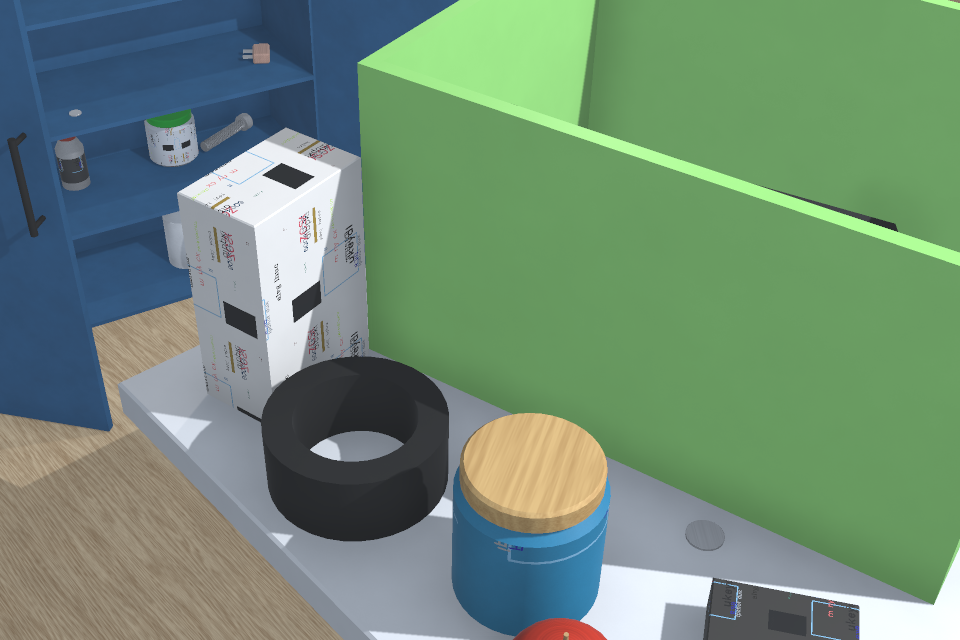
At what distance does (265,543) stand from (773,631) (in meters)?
0.299

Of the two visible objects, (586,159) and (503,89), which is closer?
(586,159)

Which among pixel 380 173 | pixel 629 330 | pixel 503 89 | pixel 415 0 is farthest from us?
pixel 415 0

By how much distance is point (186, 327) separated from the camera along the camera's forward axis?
7.279 ft

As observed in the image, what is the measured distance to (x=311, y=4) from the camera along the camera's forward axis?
6.813 ft

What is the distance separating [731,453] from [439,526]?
178 mm

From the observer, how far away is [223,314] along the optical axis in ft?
2.516

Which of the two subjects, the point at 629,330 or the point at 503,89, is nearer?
the point at 629,330

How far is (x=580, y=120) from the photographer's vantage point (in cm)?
101.0

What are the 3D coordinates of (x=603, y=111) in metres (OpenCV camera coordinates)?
(0.101, -0.170, 1.011)

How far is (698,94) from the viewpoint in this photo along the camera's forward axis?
3.129 ft

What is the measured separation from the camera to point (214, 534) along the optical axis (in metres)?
1.840

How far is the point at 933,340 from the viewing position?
61.4cm

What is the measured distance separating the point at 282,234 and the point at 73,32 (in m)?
1.584

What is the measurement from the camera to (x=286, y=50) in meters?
2.227

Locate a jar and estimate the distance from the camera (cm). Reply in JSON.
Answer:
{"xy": [529, 522], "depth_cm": 62.1}

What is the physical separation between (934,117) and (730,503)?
31.9 cm

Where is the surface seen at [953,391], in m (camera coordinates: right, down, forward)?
(0.238, 0.036, 0.623)

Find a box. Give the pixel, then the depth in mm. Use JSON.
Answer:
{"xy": [276, 265], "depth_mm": 734}
